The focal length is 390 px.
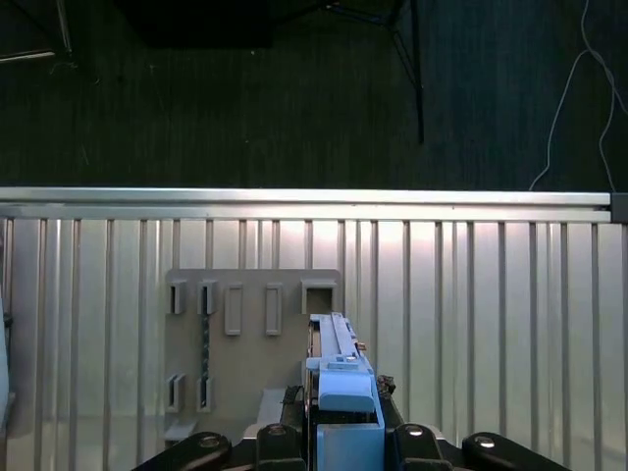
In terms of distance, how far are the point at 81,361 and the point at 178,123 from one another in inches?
39.09

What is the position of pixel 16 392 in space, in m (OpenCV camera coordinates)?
(-0.351, 0.180, 0.452)

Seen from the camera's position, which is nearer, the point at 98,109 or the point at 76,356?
the point at 76,356

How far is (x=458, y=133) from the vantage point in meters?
1.307

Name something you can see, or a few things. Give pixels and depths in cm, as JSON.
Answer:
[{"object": "grey holder", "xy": [250, 325], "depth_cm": 45.4}]

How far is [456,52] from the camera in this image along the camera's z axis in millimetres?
1316

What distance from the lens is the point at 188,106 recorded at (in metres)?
1.279

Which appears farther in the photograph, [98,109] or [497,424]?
[98,109]

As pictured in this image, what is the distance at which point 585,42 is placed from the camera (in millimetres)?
1342

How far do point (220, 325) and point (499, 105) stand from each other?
1273mm

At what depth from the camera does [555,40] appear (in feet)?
4.385

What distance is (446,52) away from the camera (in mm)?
1314

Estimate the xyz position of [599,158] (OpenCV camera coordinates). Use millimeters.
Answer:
(987, -282, 1329)

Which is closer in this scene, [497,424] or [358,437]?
[358,437]

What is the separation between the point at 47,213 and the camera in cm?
45.8

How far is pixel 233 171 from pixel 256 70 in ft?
1.141

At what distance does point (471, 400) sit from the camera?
47.0 centimetres

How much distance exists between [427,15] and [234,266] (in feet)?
4.140
